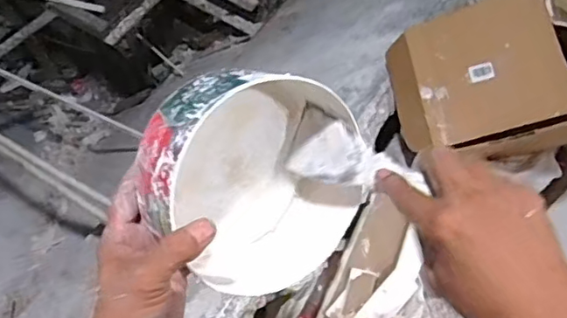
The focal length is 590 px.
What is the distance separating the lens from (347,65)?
1.329 m

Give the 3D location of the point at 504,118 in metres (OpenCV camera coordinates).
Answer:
(0.385, -0.071, 1.027)

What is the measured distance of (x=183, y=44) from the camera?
2.382 m

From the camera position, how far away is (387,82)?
1.176m

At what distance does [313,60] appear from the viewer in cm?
144.9

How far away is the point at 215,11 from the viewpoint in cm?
208.1

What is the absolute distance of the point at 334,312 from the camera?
1123 millimetres

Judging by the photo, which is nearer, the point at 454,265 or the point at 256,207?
the point at 454,265

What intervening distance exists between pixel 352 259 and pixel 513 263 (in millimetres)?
782

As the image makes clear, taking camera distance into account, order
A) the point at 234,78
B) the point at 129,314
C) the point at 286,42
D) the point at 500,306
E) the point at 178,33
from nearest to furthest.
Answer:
the point at 500,306
the point at 129,314
the point at 234,78
the point at 286,42
the point at 178,33

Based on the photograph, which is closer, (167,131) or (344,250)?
(167,131)

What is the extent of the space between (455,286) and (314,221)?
0.601 feet

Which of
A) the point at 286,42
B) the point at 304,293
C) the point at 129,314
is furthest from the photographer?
the point at 286,42

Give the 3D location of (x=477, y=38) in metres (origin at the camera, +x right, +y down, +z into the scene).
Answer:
(0.348, -0.216, 1.057)

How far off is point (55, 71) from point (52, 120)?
224 millimetres

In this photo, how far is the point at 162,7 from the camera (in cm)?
235.8

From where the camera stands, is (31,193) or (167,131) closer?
(167,131)

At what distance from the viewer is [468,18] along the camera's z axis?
1060 millimetres

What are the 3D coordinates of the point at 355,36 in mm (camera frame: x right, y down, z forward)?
(171, -291, 1395)

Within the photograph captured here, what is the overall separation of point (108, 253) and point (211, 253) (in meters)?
0.107

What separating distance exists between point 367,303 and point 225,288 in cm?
70.0

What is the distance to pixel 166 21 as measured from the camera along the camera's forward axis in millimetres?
2359

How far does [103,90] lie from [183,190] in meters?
2.321
